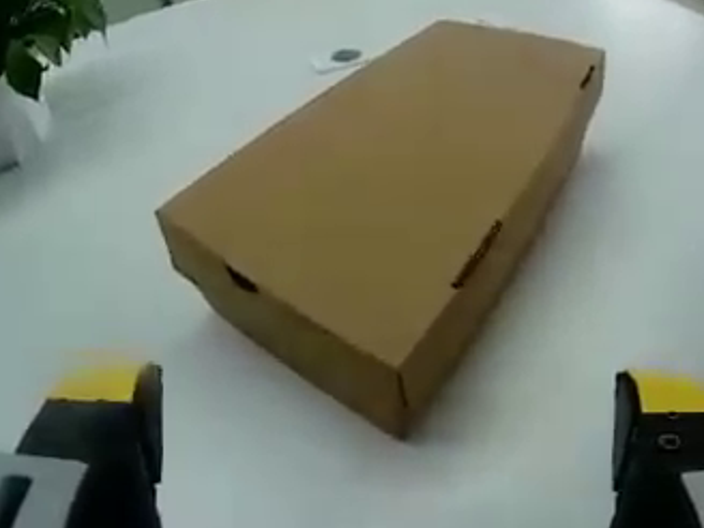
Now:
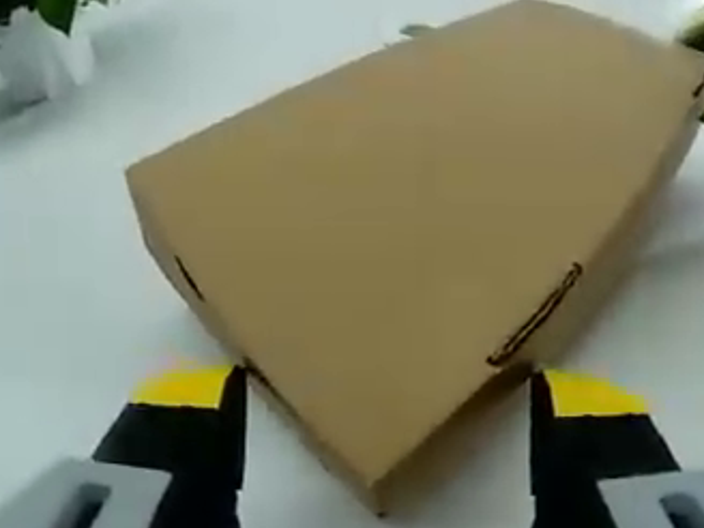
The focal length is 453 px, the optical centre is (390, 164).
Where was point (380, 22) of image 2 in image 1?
[311, 51]
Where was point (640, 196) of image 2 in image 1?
[535, 168]
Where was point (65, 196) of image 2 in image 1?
[65, 247]
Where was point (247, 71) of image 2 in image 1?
[202, 112]
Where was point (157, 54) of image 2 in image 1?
[113, 106]
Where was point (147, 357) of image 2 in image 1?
[181, 363]
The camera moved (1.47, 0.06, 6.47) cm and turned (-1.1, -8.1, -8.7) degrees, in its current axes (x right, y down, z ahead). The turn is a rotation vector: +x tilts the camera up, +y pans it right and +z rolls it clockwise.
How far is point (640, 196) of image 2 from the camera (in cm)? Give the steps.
Match in image 1: (535, 168)
Lens distortion: too large to triangulate
Estimated depth ~ 13.6 cm
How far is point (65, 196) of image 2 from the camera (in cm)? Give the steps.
Match in image 1: (65, 247)
Lens distortion: too large to triangulate
Estimated depth ~ 29.6 cm
